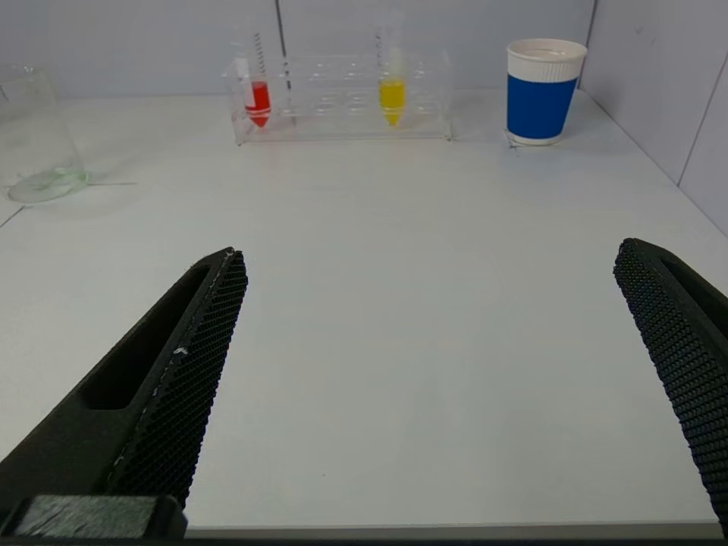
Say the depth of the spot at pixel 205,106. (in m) 0.660 m
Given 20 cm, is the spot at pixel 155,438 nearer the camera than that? Yes
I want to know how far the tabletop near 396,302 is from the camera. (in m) 0.330 m
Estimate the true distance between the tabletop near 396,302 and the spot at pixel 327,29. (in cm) 45.9 cm
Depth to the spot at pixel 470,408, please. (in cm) 25.9 cm
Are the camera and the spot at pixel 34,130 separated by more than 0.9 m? No
